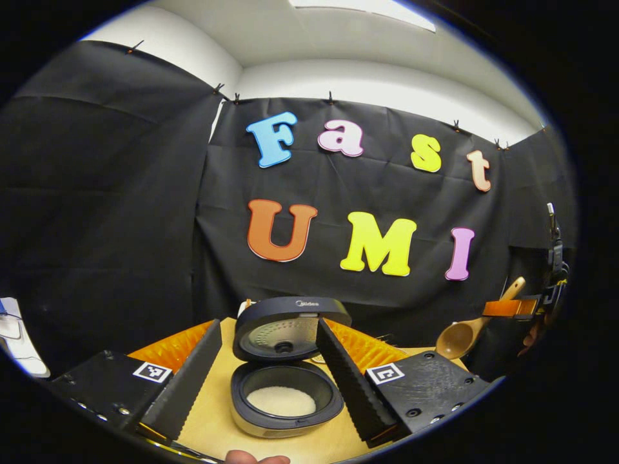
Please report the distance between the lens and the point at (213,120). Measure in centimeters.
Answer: 86.5 cm
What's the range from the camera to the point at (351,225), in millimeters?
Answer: 901 mm
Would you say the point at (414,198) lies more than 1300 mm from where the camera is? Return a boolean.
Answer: false
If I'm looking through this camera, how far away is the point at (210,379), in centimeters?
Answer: 37.4 cm
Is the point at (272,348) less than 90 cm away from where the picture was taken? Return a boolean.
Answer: true
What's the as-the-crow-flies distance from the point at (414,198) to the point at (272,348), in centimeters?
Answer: 87.8 cm
